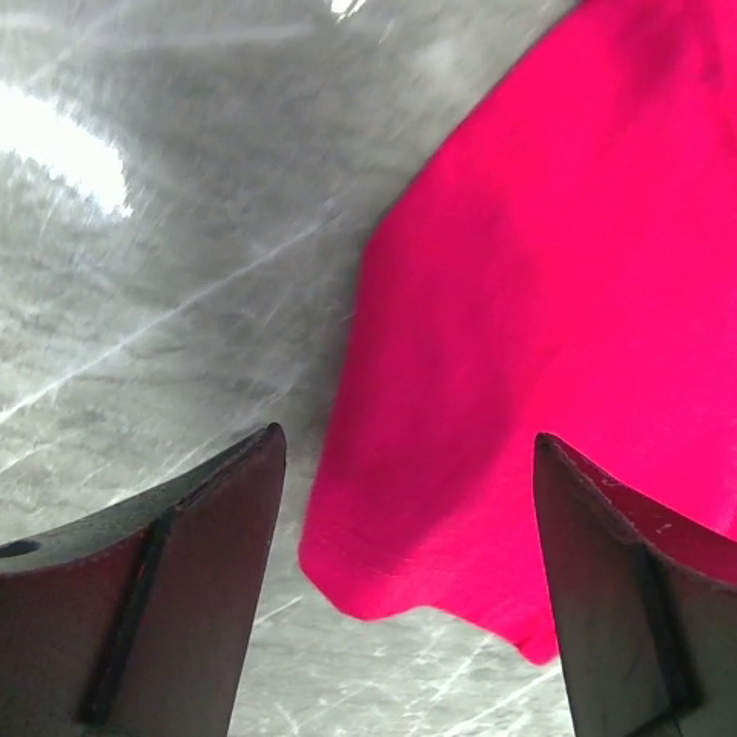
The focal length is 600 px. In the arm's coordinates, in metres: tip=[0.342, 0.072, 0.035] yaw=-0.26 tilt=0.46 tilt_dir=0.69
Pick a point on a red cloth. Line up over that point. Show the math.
Red cloth: pixel (656, 261)
Spot straight below the gripper: (388, 397)
Offset right in the picture ≈ 0.076 m
Offset up in the picture ≈ 0.034 m
Picture right, in the arm's axes = (cos(yaw), sin(yaw)) = (cos(-0.26), sin(-0.26)) = (0.966, -0.257)
Picture up, in the arm's axes = (-sin(yaw), cos(yaw)) = (0.257, 0.966)
Move = offset right · picture right + offset up · picture up = 0.076 · (0.966, -0.257) + 0.034 · (0.257, 0.966) = (0.082, 0.013) m
Goal = tip + move = (0.342, 0.072) + (0.082, 0.013) = (0.424, 0.085) m
Length of the move = √(0.082² + 0.013²) = 0.083 m
Lined up already (within 0.02 m)? 0.083 ≥ 0.02, so no
